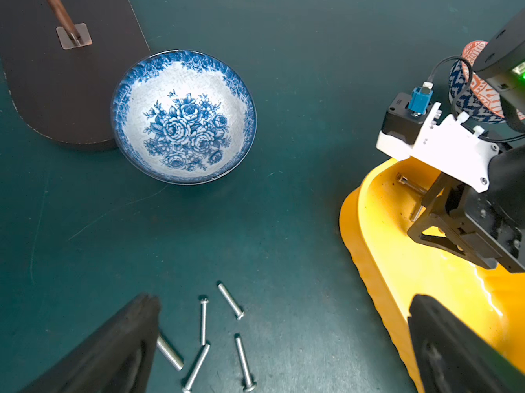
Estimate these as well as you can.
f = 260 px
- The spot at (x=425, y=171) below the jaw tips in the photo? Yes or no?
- No.
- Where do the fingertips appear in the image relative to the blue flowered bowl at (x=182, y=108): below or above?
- Below.
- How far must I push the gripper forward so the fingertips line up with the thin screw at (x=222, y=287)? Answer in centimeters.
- 10.0 cm.
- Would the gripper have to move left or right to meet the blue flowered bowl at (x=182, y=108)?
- Left.
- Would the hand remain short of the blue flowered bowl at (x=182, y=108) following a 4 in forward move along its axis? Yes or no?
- Yes.
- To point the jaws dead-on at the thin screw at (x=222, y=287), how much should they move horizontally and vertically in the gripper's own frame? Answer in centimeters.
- 5.6 cm to the left and 11.1 cm down.
